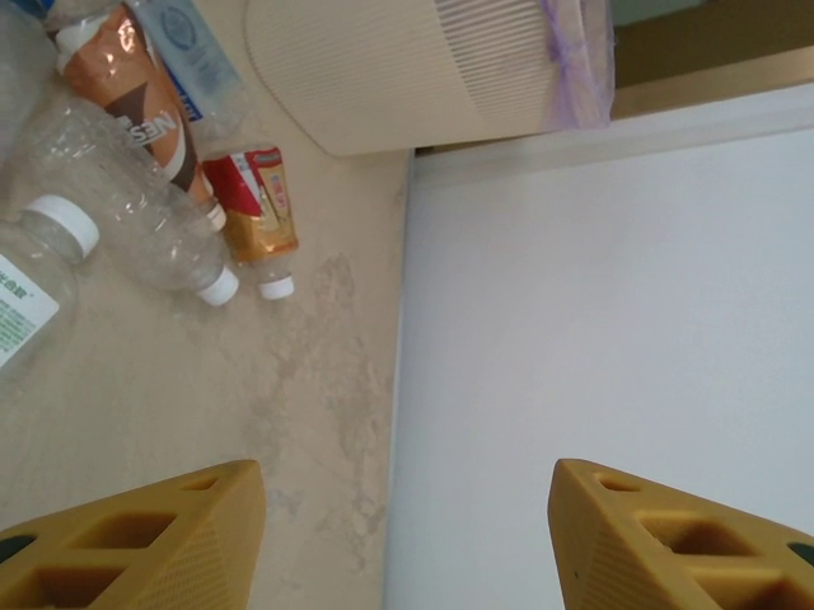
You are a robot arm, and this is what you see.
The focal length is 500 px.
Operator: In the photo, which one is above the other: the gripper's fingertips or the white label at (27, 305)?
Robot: The white label at (27, 305) appears above the gripper's fingertips in the photo.
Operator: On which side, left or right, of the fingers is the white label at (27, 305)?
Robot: left
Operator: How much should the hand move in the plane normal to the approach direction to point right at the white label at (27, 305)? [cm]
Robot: Go 20.6 cm left and 5.0 cm down.
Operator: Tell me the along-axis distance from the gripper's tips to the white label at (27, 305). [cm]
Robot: Around 16.7 cm forward.
